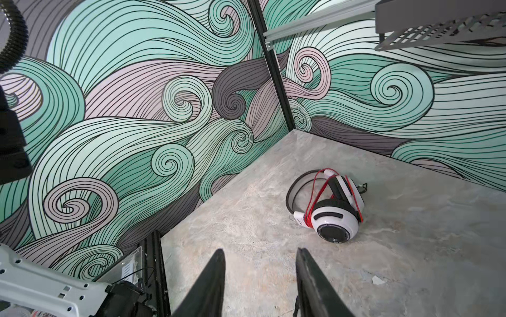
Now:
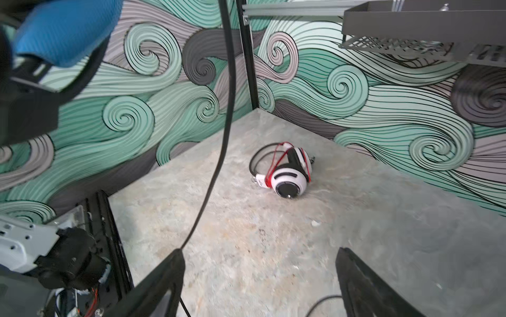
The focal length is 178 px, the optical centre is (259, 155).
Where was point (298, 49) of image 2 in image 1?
[328, 60]
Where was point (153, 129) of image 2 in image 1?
[194, 168]
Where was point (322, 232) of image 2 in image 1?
[391, 295]
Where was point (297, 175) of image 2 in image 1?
[343, 215]
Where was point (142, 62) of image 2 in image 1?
[178, 112]
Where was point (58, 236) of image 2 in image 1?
[106, 294]
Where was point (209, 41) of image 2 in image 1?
[235, 76]
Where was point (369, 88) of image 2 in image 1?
[434, 86]
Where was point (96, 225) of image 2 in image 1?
[150, 269]
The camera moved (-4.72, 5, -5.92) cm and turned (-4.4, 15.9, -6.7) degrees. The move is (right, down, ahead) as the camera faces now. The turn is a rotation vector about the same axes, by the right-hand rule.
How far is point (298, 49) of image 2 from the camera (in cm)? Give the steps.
Same point in image 1: (328, 60)
Lens distortion: small, but non-square pixels can throw off triangulation
Depth by eye ~ 63.5 cm
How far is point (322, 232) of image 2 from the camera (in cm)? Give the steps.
Same point in image 1: (391, 295)
Lens distortion: small, but non-square pixels can throw off triangulation
Depth by eye ~ 44.6 cm
